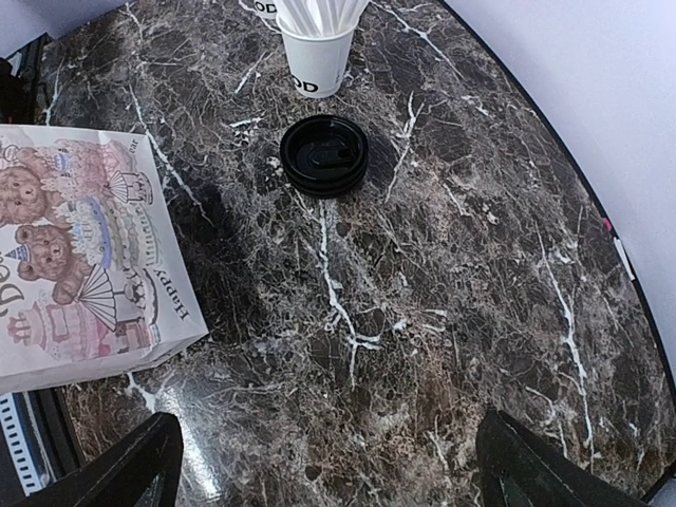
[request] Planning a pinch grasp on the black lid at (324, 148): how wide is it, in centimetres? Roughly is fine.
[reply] 9
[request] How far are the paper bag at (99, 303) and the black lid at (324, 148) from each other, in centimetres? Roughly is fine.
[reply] 26
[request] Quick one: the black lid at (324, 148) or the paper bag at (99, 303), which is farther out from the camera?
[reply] black lid
